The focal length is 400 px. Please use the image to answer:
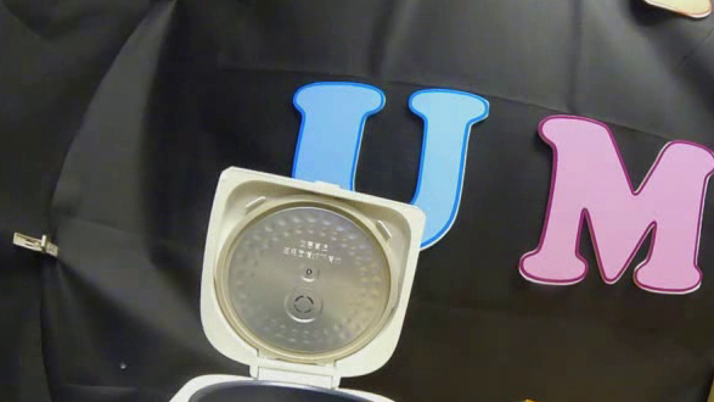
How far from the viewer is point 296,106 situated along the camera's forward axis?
662mm

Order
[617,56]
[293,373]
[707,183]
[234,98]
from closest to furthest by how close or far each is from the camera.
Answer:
[293,373], [707,183], [617,56], [234,98]

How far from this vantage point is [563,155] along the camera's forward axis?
0.545 meters

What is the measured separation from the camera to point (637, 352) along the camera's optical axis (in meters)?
0.502

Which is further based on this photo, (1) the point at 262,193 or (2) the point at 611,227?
(2) the point at 611,227

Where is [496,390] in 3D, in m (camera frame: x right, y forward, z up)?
(0.225, 0.560, -0.369)

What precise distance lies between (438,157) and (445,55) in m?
0.211

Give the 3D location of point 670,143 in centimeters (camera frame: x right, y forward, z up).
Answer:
(52.3, 50.0, 12.9)

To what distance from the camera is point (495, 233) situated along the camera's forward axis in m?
0.569

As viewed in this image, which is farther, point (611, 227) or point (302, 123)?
point (302, 123)

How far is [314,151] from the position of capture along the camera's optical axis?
2.105 feet

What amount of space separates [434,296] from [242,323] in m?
0.315

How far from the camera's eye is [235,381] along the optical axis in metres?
0.356

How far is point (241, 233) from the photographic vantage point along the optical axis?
15.93 inches

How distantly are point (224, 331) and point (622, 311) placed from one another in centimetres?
60.1

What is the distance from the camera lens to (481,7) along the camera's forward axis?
61.8 cm

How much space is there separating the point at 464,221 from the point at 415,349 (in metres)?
0.255

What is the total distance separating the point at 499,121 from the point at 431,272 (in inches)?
11.63

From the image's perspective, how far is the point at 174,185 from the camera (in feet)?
2.323

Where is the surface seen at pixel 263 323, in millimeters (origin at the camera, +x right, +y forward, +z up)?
(-111, 412, -151)

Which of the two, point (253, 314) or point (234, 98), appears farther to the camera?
point (234, 98)

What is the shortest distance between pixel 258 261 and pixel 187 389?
0.564 ft

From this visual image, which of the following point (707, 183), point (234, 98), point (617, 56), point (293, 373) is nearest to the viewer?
point (293, 373)
